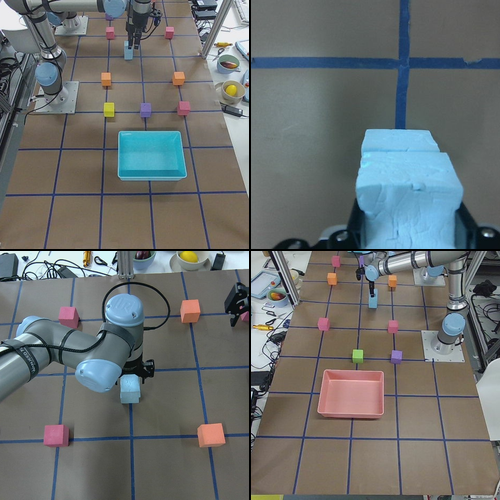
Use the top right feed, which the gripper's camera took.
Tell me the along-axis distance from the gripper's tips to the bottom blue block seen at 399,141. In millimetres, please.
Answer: About 53 mm along the axis.
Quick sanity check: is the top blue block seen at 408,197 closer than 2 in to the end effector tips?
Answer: Yes.
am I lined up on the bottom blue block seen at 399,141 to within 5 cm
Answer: Yes.
